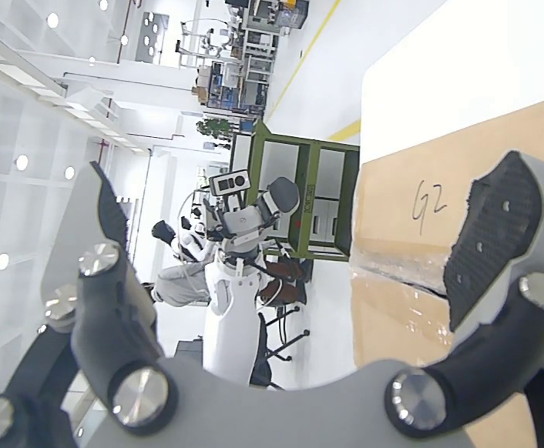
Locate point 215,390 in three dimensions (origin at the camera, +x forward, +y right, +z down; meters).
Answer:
(0.068, -0.009, 0.027)

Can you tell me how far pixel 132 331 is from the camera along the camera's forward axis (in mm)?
78

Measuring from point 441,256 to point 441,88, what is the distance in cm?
38.2

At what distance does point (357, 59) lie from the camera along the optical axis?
2.69 metres

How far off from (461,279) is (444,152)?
8.54 inches

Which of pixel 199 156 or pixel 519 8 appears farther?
pixel 199 156

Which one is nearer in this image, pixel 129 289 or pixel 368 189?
pixel 129 289

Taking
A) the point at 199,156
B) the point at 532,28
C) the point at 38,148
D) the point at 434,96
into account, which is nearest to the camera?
the point at 532,28

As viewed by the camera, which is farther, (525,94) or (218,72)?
(218,72)

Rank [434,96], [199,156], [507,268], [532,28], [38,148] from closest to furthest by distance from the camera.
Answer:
[507,268]
[532,28]
[434,96]
[38,148]
[199,156]

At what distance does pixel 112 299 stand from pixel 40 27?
6306 millimetres

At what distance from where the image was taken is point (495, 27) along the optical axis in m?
0.42

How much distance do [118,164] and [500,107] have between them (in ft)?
24.18

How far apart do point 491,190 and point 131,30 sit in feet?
24.50

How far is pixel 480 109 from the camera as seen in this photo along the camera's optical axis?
0.45m

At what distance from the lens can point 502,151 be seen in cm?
21.2

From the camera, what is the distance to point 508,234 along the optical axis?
0.252 feet

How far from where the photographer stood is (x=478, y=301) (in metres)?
0.08

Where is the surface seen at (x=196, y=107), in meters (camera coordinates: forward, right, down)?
(5.900, -1.270, -1.877)

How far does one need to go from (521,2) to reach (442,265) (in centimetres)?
35.7

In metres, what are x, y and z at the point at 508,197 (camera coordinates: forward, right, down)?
(0.080, 0.054, -0.005)

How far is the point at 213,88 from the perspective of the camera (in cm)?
593.8

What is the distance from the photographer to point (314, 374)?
3.02 metres
